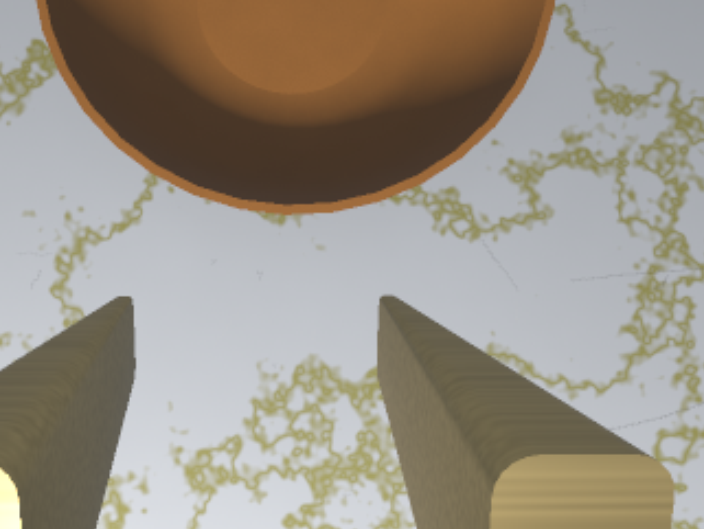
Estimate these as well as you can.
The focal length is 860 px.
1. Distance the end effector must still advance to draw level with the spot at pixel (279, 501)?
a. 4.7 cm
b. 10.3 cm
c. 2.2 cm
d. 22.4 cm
b.
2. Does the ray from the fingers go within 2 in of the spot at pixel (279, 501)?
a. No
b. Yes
a.
